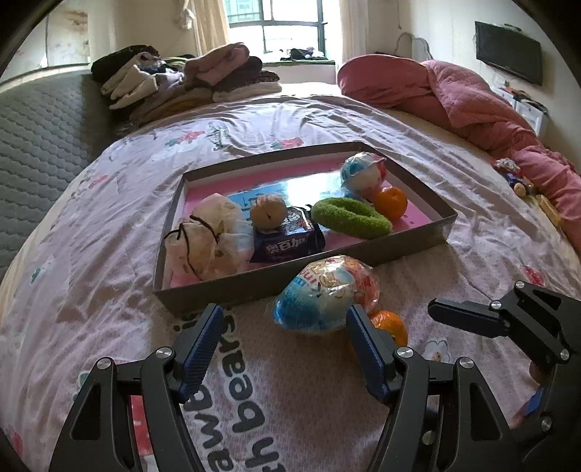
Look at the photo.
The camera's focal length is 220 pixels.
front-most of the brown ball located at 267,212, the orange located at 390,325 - The orange
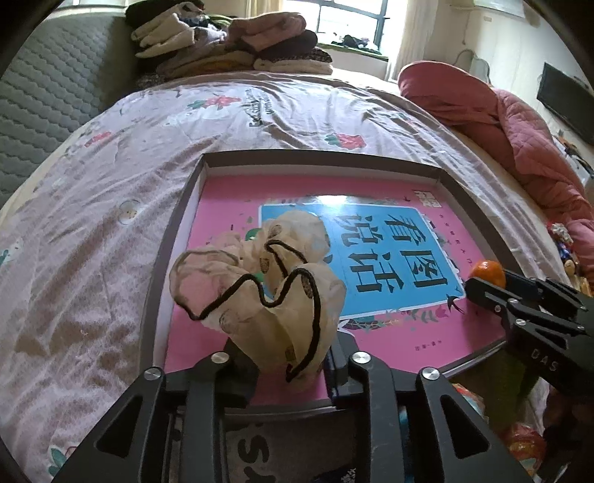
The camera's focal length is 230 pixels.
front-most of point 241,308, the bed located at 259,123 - Point 241,308
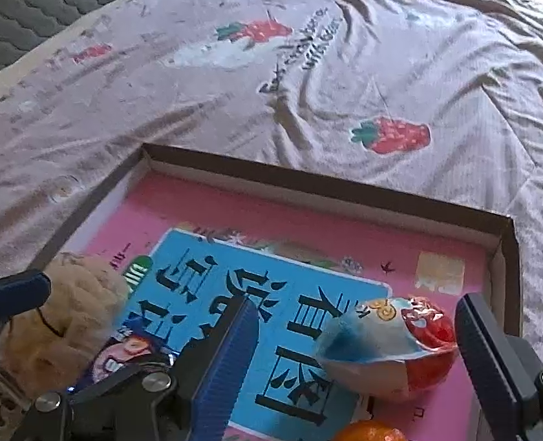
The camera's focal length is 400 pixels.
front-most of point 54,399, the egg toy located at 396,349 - Point 54,399
